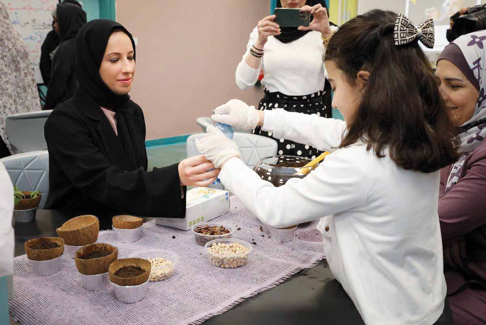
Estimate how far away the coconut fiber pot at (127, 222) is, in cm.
120.2
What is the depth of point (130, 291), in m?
0.899
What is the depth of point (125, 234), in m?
1.207
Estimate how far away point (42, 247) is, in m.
1.014
